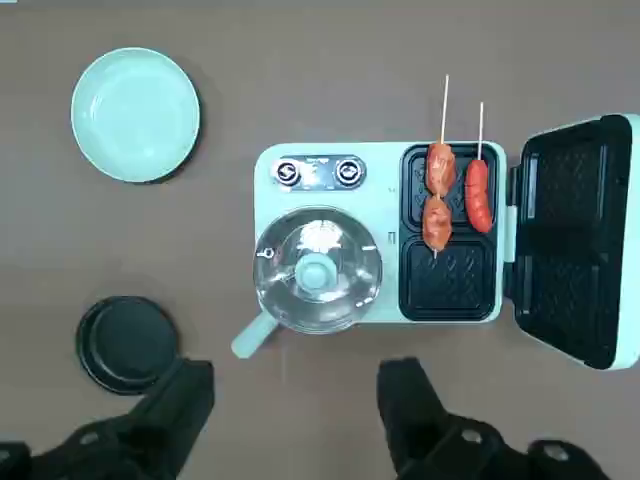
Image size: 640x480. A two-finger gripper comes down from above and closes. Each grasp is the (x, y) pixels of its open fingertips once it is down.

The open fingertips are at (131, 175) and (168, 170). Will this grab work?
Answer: No

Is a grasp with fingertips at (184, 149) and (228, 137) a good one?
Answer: No

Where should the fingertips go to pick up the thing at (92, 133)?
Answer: [[72, 151], [110, 128]]

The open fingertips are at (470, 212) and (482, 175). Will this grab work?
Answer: No

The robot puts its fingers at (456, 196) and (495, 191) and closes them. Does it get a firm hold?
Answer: Yes

